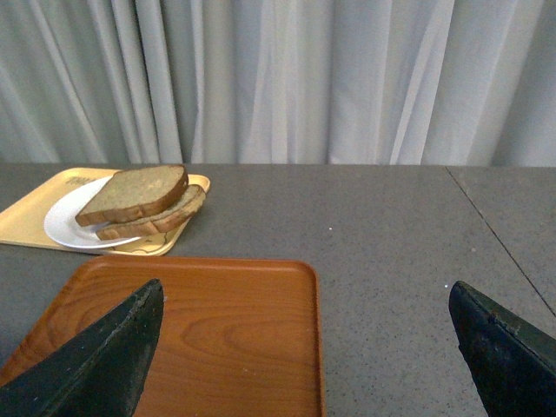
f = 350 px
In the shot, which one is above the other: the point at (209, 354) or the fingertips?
the fingertips
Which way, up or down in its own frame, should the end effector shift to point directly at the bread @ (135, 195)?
down
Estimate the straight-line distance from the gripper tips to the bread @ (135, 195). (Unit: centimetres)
42.0 centimetres
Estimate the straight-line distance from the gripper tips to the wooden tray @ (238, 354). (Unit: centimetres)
27.5 centimetres
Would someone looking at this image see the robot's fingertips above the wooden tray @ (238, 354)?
yes
